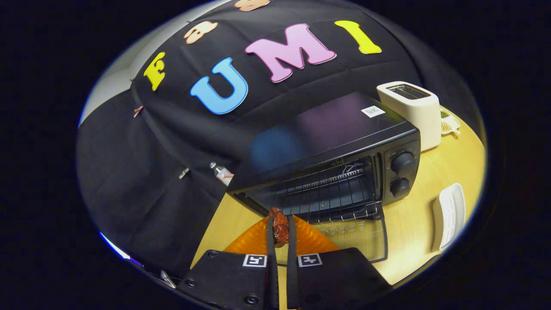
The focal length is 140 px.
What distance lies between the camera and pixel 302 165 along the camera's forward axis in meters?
0.179

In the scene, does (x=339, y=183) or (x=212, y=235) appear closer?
(x=339, y=183)

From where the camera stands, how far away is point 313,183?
347 mm

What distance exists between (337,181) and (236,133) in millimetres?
631

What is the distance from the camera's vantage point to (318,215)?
0.282 metres

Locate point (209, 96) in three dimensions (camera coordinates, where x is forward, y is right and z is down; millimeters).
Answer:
(627, -382, -401)

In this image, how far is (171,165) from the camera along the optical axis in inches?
32.45

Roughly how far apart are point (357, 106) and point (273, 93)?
497mm

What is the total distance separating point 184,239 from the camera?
694mm

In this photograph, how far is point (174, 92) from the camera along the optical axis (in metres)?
0.599

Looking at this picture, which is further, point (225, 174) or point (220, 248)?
point (225, 174)

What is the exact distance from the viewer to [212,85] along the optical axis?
58.4cm

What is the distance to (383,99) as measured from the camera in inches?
11.13

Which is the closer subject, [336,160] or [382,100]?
[336,160]

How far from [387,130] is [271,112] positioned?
606 millimetres

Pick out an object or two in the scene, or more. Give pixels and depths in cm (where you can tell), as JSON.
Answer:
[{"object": "small dish", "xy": [448, 125]}, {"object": "orange plate", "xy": [253, 241]}, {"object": "white ribbed tray", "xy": [450, 215]}, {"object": "small tube", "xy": [221, 172], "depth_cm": 56.7}, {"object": "black toaster oven", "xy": [339, 141], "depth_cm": 17.1}, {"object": "white pop-up toaster", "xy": [411, 111]}]

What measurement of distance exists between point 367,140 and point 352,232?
21.5 centimetres

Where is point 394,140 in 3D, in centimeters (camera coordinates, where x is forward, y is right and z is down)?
(12.2, 13.2, -2.7)
